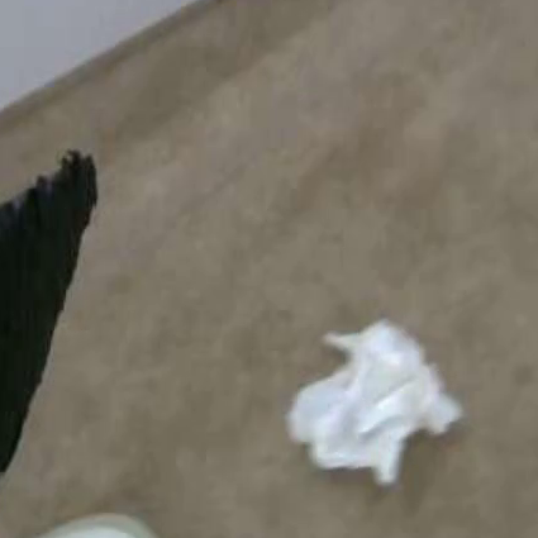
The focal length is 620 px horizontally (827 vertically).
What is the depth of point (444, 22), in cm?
81.1
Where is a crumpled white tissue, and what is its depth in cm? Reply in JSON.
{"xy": [375, 399], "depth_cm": 41.8}
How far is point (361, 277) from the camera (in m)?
0.520
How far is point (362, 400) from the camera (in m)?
0.419
